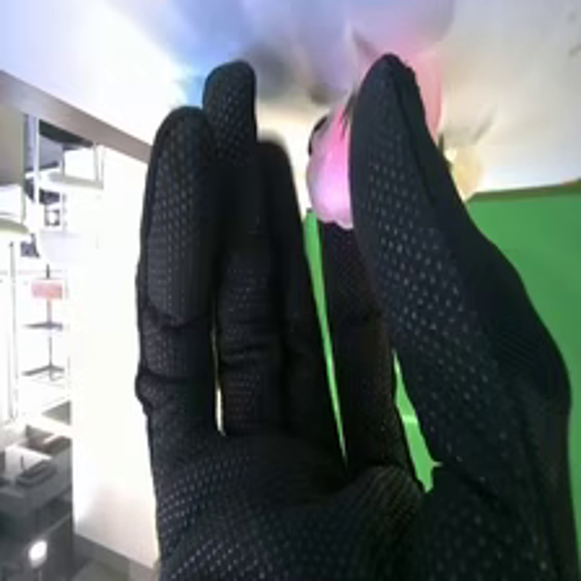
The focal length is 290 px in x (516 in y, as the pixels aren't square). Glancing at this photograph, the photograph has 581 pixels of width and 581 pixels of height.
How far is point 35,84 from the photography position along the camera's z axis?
0.420 feet

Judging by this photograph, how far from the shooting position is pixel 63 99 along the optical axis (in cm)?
13.8

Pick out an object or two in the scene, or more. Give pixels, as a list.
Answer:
- pink flower [330, 175]
